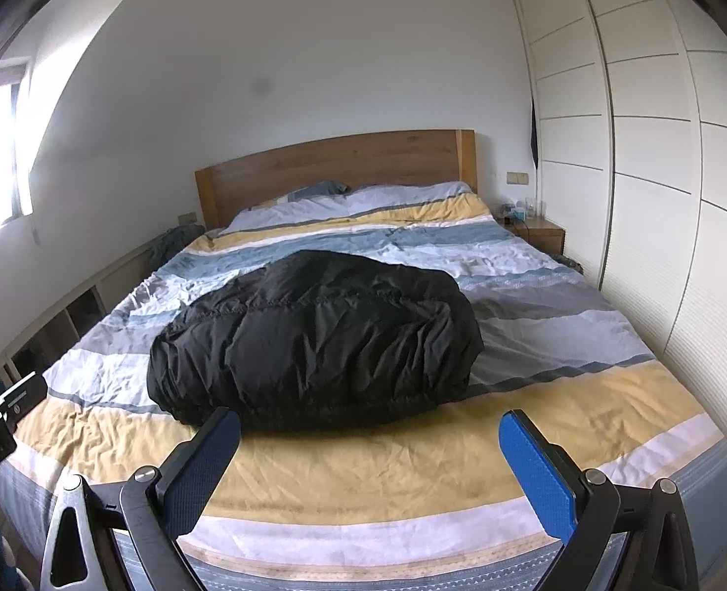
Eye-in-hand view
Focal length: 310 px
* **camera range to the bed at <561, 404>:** 14.3 in.
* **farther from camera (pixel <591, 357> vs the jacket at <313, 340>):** Pixel <591, 357>.
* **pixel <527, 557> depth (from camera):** 7.2 in.
